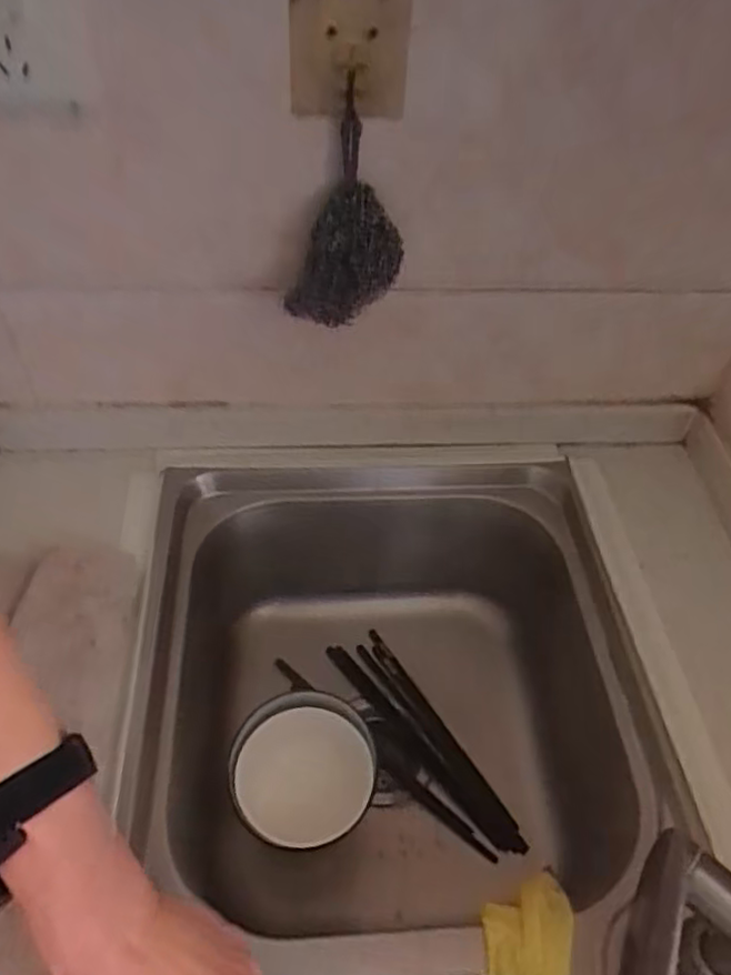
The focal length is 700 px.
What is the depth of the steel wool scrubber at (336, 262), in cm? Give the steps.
Opposite edges: (369, 184), (316, 323)
Actual size ≈ 10.7 cm
Size in pixels = √((369 − 316)² + (323 − 184)²) = 149 px
Depth = focal length × actual size / size in pixels = 700 × 10.7 / 149 = 50.3 cm
